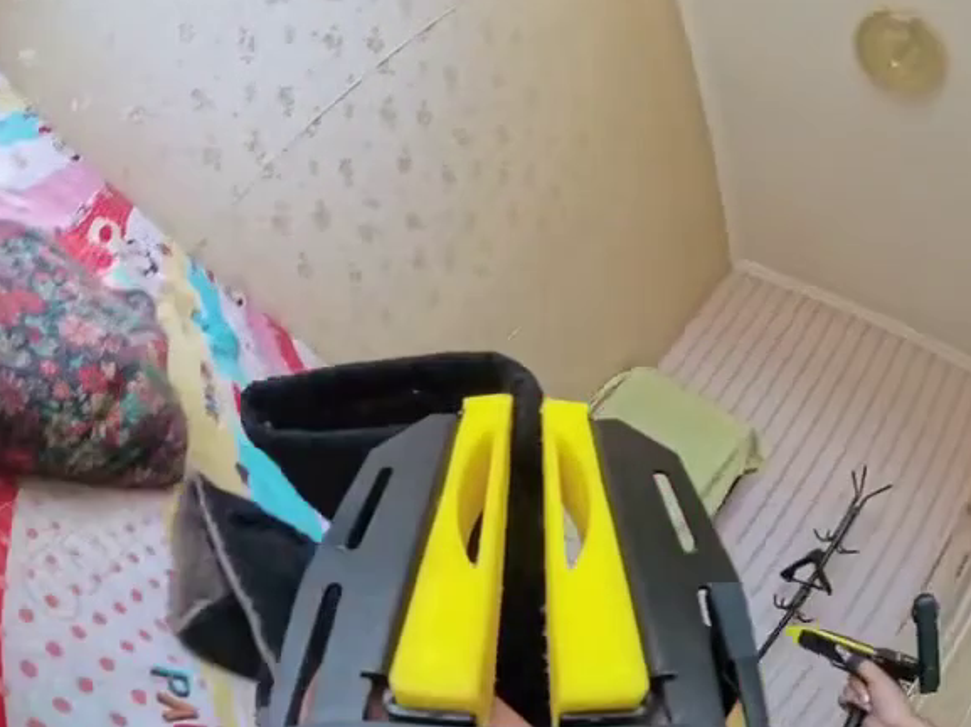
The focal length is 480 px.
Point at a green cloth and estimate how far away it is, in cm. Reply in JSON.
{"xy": [711, 441], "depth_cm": 284.3}
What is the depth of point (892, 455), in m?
2.841
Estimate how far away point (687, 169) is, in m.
2.854
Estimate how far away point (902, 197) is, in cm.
218.1
